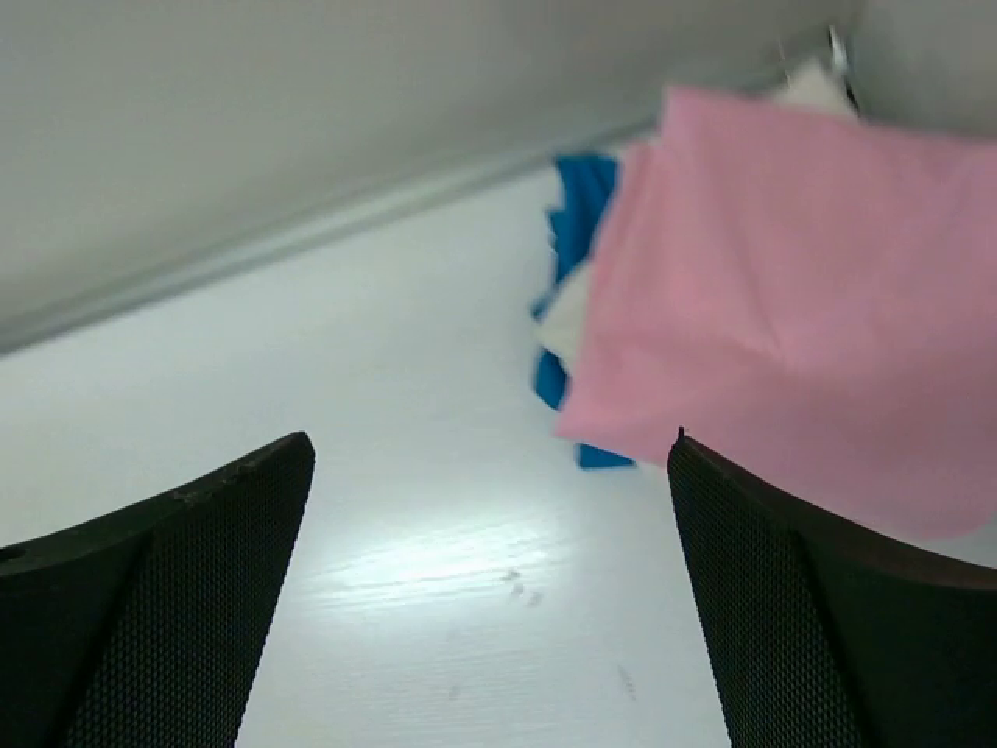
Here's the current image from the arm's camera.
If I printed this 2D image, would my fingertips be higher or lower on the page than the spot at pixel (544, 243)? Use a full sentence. The fingertips are lower in the 2D image.
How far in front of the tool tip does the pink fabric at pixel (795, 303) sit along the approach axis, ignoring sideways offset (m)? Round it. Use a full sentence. In the pointing direction, the distance still to close between the jaws and the pink fabric at pixel (795, 303) is 0.15 m.
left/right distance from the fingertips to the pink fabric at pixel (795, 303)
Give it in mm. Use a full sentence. The lateral offset of the pink fabric at pixel (795, 303) from the gripper fingertips is 152 mm right.
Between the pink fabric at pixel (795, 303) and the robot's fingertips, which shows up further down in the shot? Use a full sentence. In the shot, the robot's fingertips appear further down.
